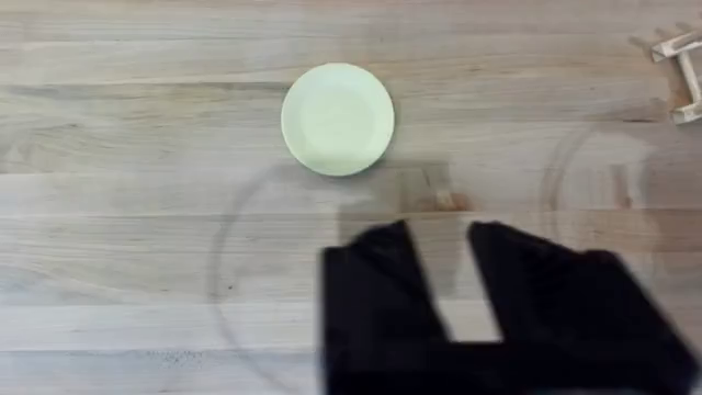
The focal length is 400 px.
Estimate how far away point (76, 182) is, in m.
0.416
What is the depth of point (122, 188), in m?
0.415
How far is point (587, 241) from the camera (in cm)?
41.0
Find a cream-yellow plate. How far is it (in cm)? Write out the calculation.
Position in the image: (337, 116)
Edges: (281, 119), (394, 119)
Apparent span = 394 - 281 = 113 px
True span ≈ 11.6 cm
Depth = focal length × true span / apparent span = 400 × 11.6 / 113 = 41.1 cm
